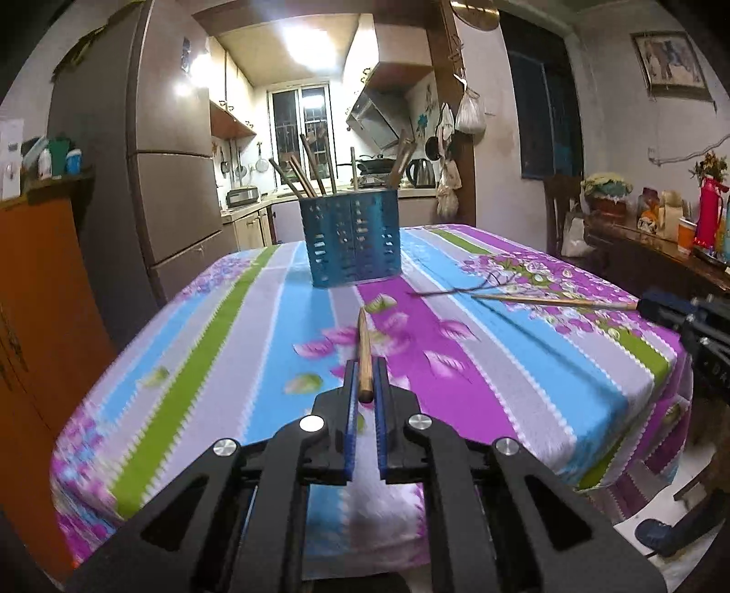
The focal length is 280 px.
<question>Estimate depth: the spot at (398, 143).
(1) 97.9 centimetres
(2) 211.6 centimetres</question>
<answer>2</answer>
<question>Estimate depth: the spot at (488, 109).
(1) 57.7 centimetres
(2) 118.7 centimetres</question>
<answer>2</answer>
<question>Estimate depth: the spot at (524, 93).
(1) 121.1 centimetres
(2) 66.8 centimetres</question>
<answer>1</answer>
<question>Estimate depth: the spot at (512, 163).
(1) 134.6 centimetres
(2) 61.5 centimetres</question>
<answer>1</answer>
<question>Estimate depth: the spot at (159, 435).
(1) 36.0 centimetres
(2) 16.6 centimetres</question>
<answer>2</answer>
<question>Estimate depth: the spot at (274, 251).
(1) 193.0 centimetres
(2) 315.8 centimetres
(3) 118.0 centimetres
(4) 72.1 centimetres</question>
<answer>4</answer>
